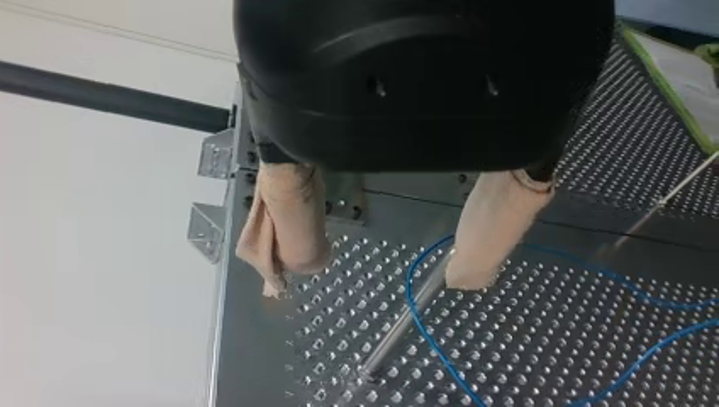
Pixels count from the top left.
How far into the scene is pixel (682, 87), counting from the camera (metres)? The camera depth at pixel (682, 87) is 1.084 m.
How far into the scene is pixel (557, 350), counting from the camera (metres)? The camera depth at pixel (557, 350) is 0.482 m.
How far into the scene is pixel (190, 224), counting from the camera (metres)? The camera depth at pixel (190, 224) is 0.472 m.
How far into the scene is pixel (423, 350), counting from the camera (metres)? The camera depth at pixel (423, 350) is 0.431 m.
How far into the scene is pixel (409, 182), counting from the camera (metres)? The camera depth at pixel (409, 182) is 0.568 m.
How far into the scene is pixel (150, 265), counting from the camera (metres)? The camera depth at pixel (150, 265) is 0.397 m.
